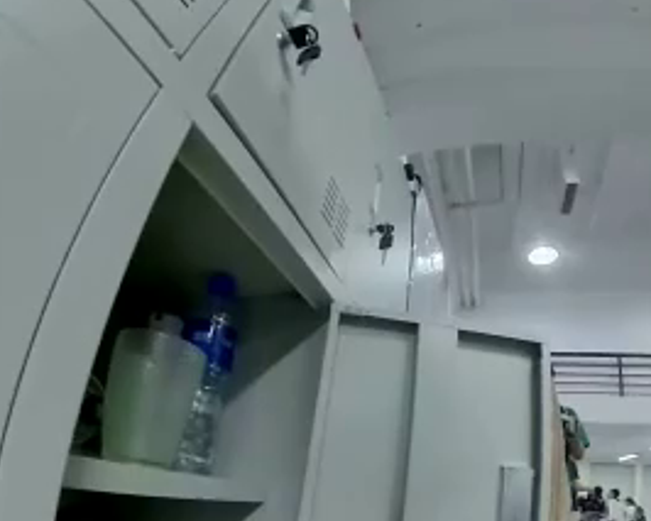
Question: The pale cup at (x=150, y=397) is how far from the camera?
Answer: Approximately 9.9 inches

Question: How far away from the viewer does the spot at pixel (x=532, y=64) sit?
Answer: Approximately 58.6 inches

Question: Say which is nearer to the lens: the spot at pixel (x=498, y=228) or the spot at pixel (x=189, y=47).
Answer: The spot at pixel (x=189, y=47)

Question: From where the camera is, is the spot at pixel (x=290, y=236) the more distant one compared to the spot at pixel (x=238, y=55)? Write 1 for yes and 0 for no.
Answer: 1

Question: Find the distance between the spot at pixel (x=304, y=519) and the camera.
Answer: Approximately 11.2 inches

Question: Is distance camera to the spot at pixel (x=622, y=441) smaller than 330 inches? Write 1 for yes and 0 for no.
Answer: 1

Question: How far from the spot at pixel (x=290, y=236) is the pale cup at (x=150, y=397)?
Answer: Approximately 7.2 inches

